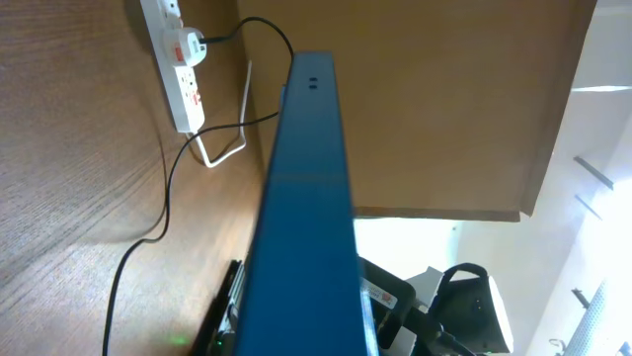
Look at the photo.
(1) Tell me the distance from the viewpoint to the socket @ 177,59.
Solution: About 17.3 inches from the camera.
(2) Estimate the distance that separates the socket @ 177,59 and pixel 167,97.
Solution: Somewhere around 2.6 inches.
(3) how about pixel 520,281, is it farther than 51 inches from the camera
Solution: yep
(4) Based on this photo, what's the distance between pixel 235,61 and pixel 37,329?
Solution: Straight line: 25.1 inches.
(5) Report the point-to-point distance between pixel 520,281 and pixel 489,75.
Solution: Close to 111.1 inches.
(6) Let me know the depth of pixel 251,172.
Solution: Depth: 34.0 inches.
(7) Does the camera see pixel 167,97 at a greater distance than pixel 37,329?
Solution: yep
(8) Which is closer to where the photo was taken from, pixel 489,75 or pixel 560,307?
Solution: Pixel 489,75, I think.
